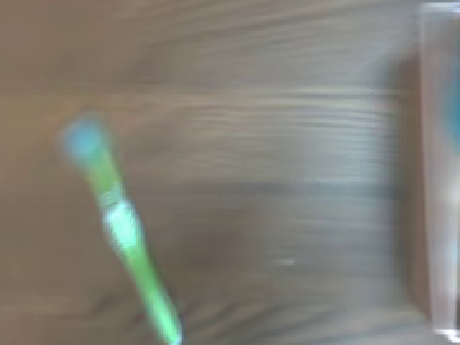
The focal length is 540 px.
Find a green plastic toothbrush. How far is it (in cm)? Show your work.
Pixel: (86, 138)
Opposite edges: (76, 122), (181, 334)
Size in pixels = sqrt((181 - 76)**2 + (334 - 122)**2) = 237 px
Actual size ~ 18.7 cm
Depth = focal length * actual size / size in pixels = 540 * 18.7 / 237 = 42.6 cm
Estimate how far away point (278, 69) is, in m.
0.42
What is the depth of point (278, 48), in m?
0.42
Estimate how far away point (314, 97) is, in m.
0.41
